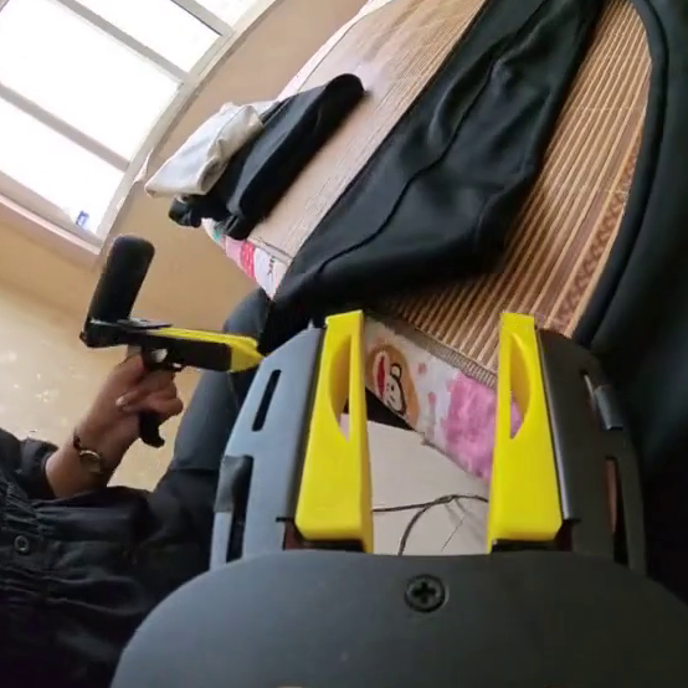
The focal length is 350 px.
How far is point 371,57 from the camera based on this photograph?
660 mm

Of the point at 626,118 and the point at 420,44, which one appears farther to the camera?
the point at 420,44

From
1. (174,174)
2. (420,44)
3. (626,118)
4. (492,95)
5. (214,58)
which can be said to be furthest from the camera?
(214,58)

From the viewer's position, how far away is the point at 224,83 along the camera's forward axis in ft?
4.941

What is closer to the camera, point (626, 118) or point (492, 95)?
point (626, 118)

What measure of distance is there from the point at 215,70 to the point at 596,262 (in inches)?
80.78

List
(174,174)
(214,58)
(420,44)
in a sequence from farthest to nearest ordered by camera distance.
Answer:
(214,58)
(174,174)
(420,44)

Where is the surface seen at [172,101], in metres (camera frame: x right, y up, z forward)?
(-0.977, 1.220, 1.483)

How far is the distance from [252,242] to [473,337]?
52.6 cm

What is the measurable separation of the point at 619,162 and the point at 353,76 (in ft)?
1.833

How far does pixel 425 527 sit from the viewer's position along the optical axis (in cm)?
115.6

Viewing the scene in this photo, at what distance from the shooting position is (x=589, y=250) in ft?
0.645

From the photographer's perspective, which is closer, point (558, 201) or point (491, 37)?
point (558, 201)

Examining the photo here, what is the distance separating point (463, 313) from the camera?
25.9cm

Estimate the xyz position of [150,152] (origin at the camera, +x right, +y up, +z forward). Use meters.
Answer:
(-1.061, 0.955, 1.551)

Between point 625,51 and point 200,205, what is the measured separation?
0.940 m

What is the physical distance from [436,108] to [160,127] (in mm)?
1797

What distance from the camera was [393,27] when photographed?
671mm

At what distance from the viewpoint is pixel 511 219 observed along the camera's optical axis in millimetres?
247

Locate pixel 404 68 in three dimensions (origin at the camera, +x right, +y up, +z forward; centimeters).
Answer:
(8.3, 49.7, 50.8)

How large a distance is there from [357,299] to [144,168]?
6.011 ft

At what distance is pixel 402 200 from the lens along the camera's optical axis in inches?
13.17

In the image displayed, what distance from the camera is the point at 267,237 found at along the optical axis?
609mm
